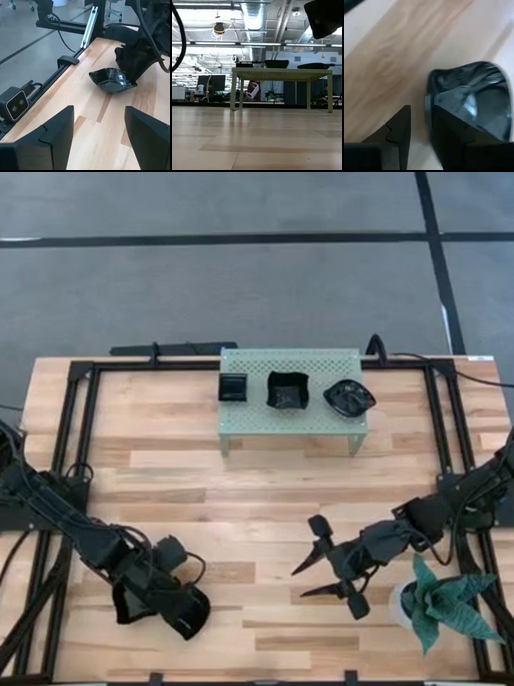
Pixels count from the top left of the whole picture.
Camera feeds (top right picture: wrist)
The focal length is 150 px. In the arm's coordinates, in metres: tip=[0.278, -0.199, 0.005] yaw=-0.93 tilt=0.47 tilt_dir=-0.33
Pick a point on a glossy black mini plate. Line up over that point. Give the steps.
Glossy black mini plate: pixel (473, 96)
Where the gripper would land: (422, 113)
Gap right in the picture ≈ 0.040 m
Gap up in the picture ≈ 0.010 m
Picture right, in the arm's axes = (cos(yaw), sin(yaw)) = (cos(-0.93), sin(-0.93)) = (0.598, -0.802)
Picture up, in the arm's axes = (-sin(yaw), cos(yaw)) = (0.802, 0.598)
Move = gap right × picture right + gap up × picture up = 0.040 × (0.598, -0.802) + 0.010 × (0.802, 0.598) = (0.032, -0.026) m
Target = tip + move = (0.278, -0.199) + (0.032, -0.026) = (0.310, -0.225) m
Distance to move = √(0.032² + (-0.026)²) = 0.041 m
Lined up before the move (within 0.02 m)? 0.041 ≥ 0.02, so no
